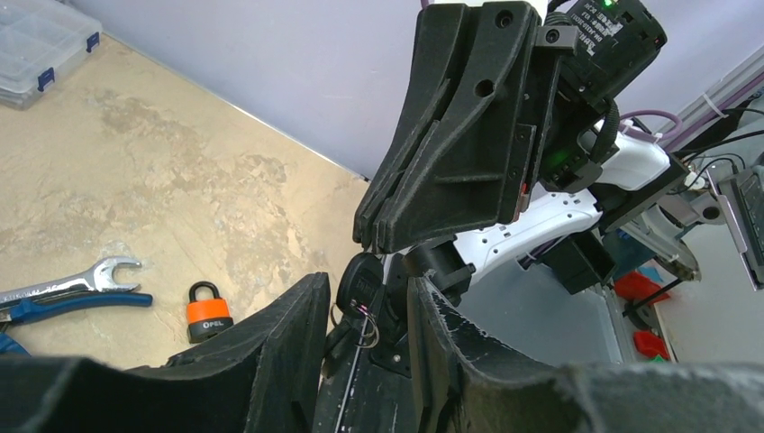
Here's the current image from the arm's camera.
If I flick the padlock sideways toward whichever left-or-right border of the image is closest, does it go right or left?
[A] left
[B] right
[A]
Which side of the image has the padlock in it, left or right?
[A] left
[B] right
[A]
